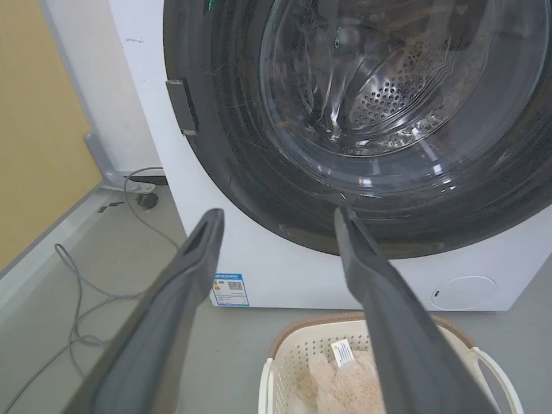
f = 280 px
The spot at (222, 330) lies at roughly 595 mm from the camera.
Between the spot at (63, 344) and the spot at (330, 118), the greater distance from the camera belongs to the spot at (63, 344).
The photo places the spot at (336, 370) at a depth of 406 mm.
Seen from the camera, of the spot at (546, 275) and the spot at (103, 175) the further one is the spot at (103, 175).
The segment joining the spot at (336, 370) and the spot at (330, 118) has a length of 361 mm.
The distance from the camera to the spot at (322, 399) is 400 mm.
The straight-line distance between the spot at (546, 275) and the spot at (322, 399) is 614 mm.
